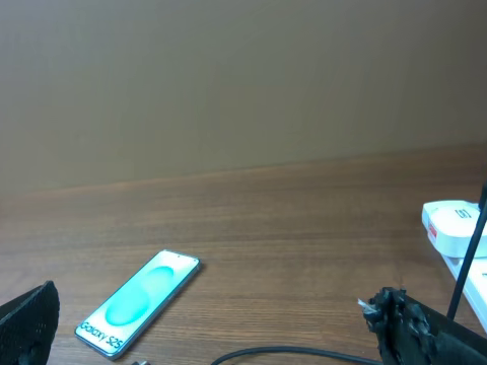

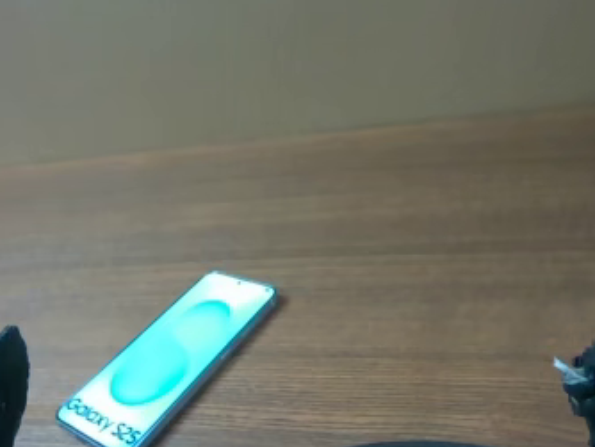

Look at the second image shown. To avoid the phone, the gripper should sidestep right.
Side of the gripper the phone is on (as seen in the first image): left
